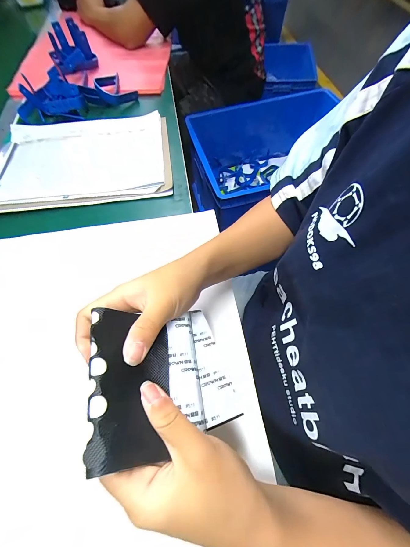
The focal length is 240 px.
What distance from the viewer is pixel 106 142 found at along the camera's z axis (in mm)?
497

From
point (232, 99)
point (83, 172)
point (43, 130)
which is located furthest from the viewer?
point (232, 99)

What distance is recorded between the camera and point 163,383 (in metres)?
0.179

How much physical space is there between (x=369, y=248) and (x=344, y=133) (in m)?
0.102

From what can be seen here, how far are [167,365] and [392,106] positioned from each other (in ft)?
0.810

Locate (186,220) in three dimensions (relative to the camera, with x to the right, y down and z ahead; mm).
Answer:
(-30, -86, 391)

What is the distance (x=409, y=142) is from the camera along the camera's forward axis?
0.160 metres

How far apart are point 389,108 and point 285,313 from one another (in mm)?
200

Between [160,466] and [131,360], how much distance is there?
67 mm

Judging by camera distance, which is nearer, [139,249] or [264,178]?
[139,249]

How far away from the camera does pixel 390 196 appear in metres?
0.166

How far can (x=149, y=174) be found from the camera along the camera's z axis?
1.966ft

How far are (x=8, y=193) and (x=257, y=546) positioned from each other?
68.0 centimetres

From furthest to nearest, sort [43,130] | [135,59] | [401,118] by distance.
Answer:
1. [135,59]
2. [43,130]
3. [401,118]

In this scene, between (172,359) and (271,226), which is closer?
(172,359)

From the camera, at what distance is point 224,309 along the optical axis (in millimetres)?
315

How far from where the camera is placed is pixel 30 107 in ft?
1.699

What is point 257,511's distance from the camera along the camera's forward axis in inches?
5.53

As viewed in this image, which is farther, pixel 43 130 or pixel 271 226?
pixel 43 130

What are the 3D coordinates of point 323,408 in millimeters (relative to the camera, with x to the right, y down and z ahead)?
(104, 118, 211)

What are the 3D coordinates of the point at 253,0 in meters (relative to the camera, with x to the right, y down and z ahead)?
(0.166, -0.932, 0.824)

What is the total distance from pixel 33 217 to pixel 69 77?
468 mm

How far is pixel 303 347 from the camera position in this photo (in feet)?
0.773
